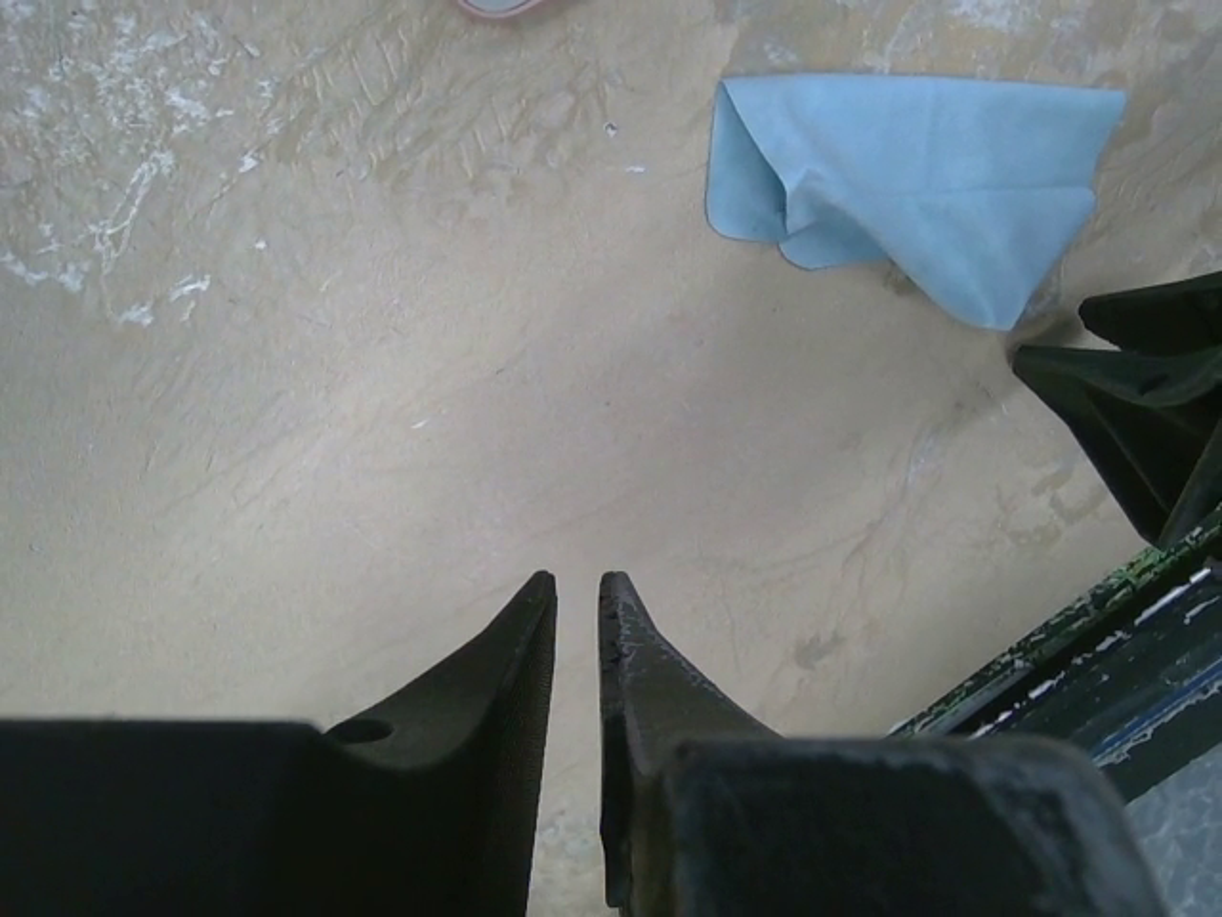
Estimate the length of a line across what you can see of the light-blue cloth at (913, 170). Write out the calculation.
Real size ≈ 5.9 cm
Endpoints: (905, 271), (921, 77)
Size in the image = sqrt((921 - 905)^2 + (271 - 77)^2) = 195 px
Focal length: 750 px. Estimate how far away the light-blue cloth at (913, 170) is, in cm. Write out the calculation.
Depth = focal length * real size / size in the image = 750 * 5.9 / 195 = 22.7 cm
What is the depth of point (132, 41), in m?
0.187
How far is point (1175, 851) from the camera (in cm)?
41.5
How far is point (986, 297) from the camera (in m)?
0.258
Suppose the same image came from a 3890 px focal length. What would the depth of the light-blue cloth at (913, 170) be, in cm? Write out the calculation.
Depth = focal length * real size / size in the image = 3890 * 5.9 / 195 = 117.7 cm
